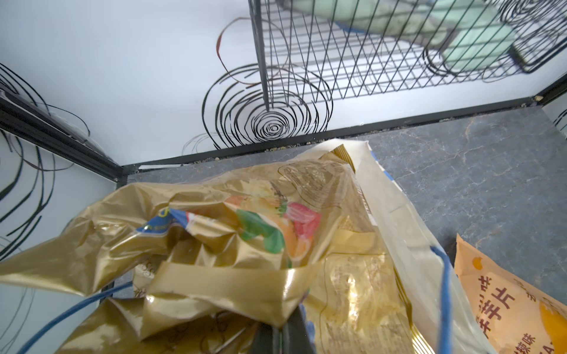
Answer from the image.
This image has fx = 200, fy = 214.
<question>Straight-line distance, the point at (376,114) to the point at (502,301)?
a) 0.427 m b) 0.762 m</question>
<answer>a</answer>
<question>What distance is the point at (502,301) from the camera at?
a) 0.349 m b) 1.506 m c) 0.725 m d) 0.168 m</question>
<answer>a</answer>
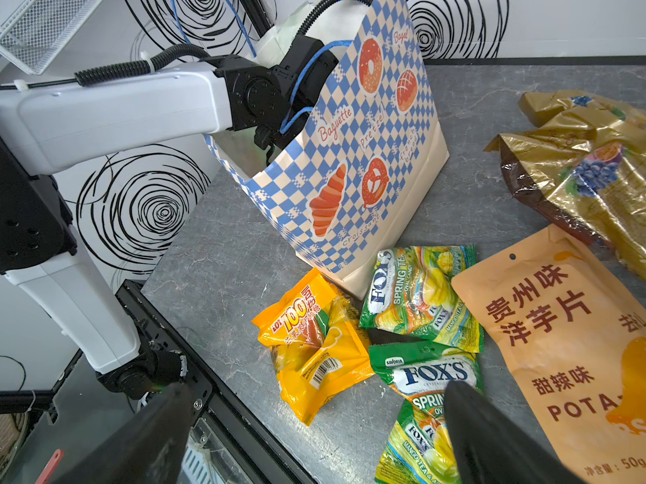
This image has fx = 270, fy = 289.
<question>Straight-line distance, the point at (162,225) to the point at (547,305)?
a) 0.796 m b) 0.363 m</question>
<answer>a</answer>
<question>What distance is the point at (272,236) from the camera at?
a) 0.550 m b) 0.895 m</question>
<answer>a</answer>
